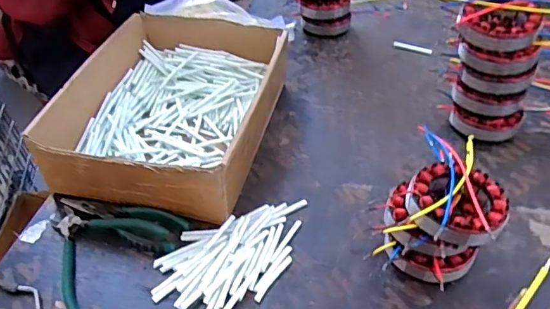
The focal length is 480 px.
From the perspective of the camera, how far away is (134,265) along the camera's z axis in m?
0.496

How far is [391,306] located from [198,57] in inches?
18.20

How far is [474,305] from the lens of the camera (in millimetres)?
465

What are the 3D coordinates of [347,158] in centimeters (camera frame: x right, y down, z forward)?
(9.2, 0.7, 63.3)

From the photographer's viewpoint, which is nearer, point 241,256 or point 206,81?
point 241,256

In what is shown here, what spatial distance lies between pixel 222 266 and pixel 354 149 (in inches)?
10.28

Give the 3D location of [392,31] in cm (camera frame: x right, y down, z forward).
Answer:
(20.3, -21.3, 88.3)

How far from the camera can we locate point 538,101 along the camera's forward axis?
0.720 meters

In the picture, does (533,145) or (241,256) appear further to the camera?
(533,145)

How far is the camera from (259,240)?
1.686ft

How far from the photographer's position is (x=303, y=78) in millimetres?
767

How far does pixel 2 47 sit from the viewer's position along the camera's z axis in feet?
3.437

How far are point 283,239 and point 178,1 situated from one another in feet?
1.450

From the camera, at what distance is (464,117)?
652 millimetres

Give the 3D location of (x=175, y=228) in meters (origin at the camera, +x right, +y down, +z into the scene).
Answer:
(-0.114, 0.084, 0.529)

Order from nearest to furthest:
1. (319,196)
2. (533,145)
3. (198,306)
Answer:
1. (198,306)
2. (319,196)
3. (533,145)

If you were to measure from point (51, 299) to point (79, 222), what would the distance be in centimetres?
9.2

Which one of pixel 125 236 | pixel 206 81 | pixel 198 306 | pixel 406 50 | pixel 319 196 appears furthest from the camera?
pixel 406 50

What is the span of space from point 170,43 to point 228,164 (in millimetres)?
344

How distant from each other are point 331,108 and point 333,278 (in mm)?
295

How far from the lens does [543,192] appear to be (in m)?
0.582

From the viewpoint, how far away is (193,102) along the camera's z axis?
69.6cm

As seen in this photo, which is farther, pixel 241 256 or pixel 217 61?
pixel 217 61
